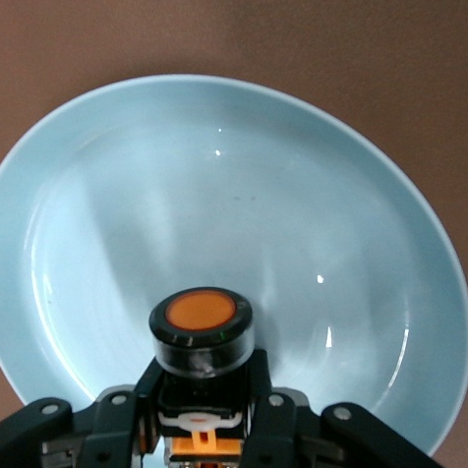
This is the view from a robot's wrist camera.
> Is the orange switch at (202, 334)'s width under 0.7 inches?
no
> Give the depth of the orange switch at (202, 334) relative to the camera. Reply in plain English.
The range from the camera to the orange switch at (202, 334) is 11.7 centimeters.
